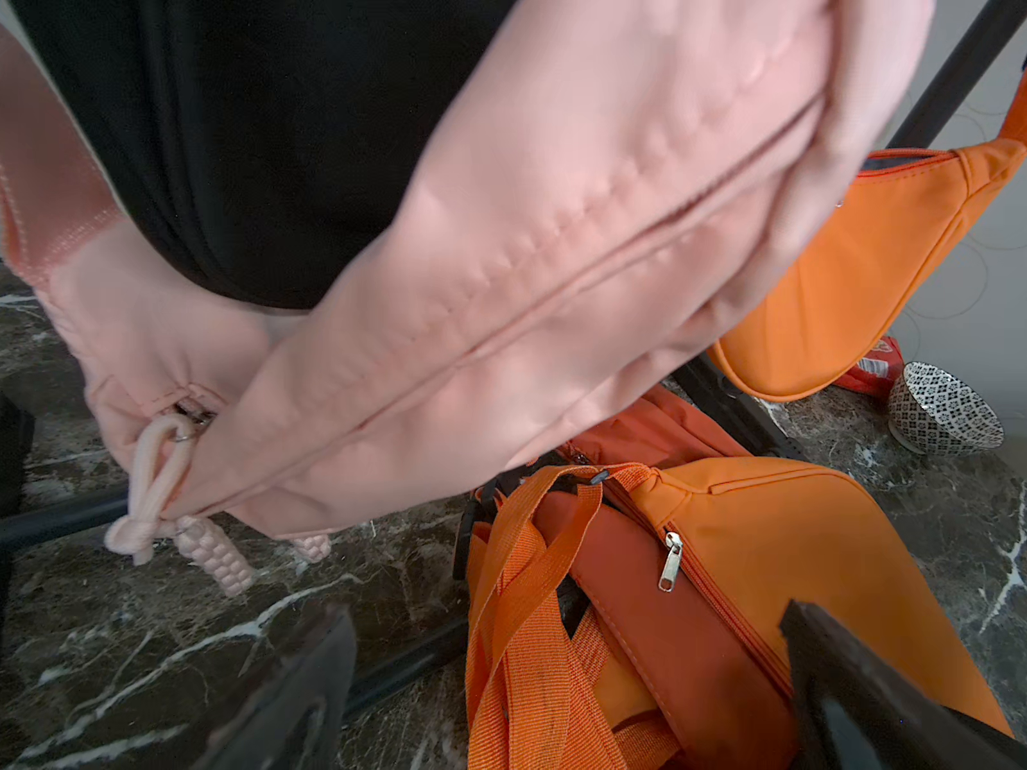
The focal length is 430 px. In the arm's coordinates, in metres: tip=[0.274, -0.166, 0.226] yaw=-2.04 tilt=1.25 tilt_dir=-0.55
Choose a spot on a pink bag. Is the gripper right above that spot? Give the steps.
Pink bag: at (647, 148)
Spot straight below the gripper: (489, 736)
Error right in the picture ≈ -0.007 m (measured parallel to the ground, though from here the point appears right of the landing spot)
Error up in the picture ≈ 0.040 m
Picture right, in the arm's axes = (cos(yaw), sin(yaw)) = (cos(-2.04), sin(-2.04)) = (-0.452, -0.892)
Picture up, in the arm's axes = (-sin(yaw), cos(yaw)) = (0.892, -0.452)
Move = error right × picture right + error up × picture up = -0.007 × (-0.452, -0.892) + 0.040 × (0.892, -0.452) = (0.039, -0.012) m
Target = tip + move = (0.274, -0.166) + (0.039, -0.012) = (0.313, -0.178) m
Length of the move = √(0.039² + (-0.012)²) = 0.041 m
Lined up (within 0.02 m)? 0.041 ≥ 0.02, so no
